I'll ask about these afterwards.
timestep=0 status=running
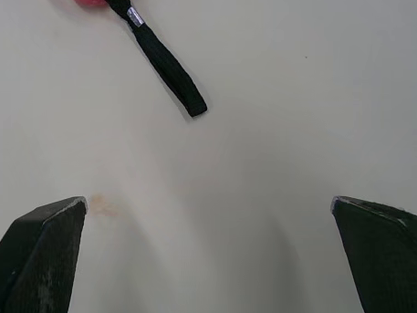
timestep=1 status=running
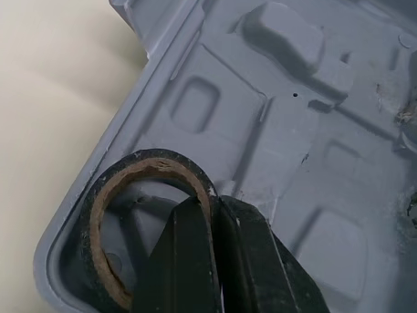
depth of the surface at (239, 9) About 162 millimeters from the camera.
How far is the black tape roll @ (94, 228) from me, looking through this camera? 84 millimeters or so.
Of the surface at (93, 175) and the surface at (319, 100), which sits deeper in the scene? The surface at (319, 100) is more distant.
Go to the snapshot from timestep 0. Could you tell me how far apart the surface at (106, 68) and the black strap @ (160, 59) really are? The distance is about 24 millimeters.
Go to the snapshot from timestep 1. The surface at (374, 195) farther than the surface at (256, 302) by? The surface at (374, 195) sits 89 millimeters further back.
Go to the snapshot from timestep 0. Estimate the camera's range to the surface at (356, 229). Looks like 91 millimeters.
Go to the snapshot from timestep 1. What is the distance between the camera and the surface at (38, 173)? The depth is 115 millimeters.
